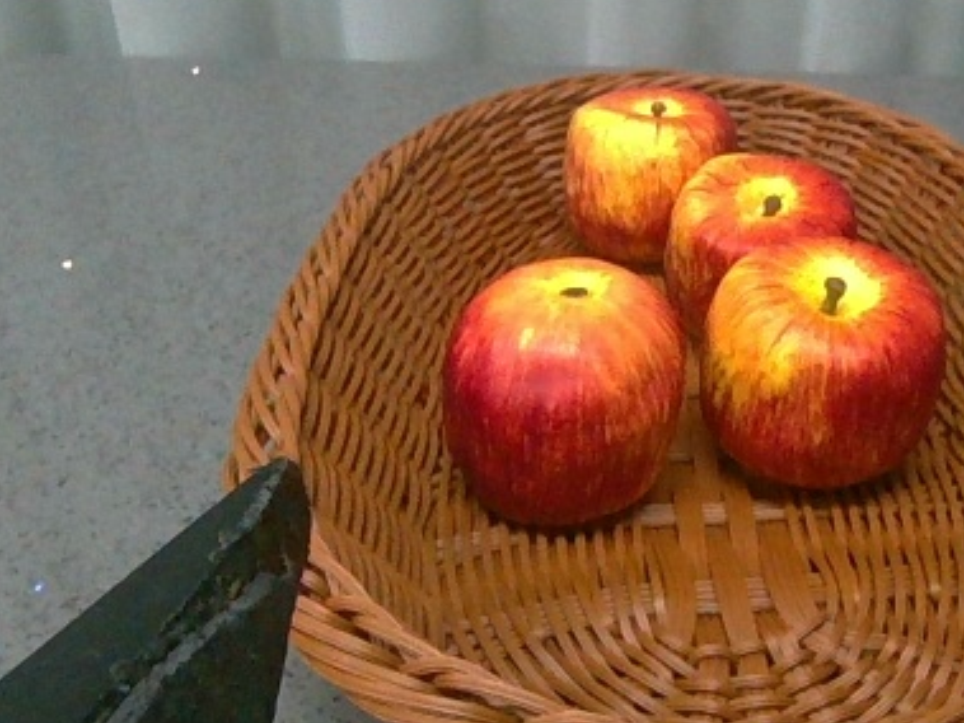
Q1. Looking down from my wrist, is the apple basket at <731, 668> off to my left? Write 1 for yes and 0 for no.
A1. 0

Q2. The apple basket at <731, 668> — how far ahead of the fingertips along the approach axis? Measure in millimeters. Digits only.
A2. 87

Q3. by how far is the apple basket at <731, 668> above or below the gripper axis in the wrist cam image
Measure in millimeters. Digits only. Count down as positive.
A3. +140

